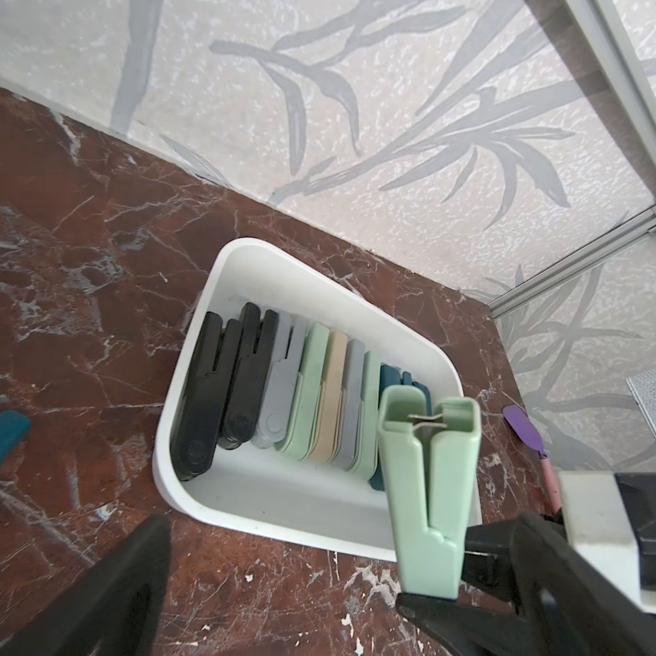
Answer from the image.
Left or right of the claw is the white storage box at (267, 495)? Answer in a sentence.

The lateral correction needed for the white storage box at (267, 495) is to the left.

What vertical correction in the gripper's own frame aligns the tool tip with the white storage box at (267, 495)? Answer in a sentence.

The up/down offset of the white storage box at (267, 495) from the tool axis, in the gripper's own frame, is 19.6 cm down.

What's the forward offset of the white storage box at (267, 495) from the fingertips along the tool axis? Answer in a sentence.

The along-axis distance from the fingertips to the white storage box at (267, 495) works out to 17.5 cm.

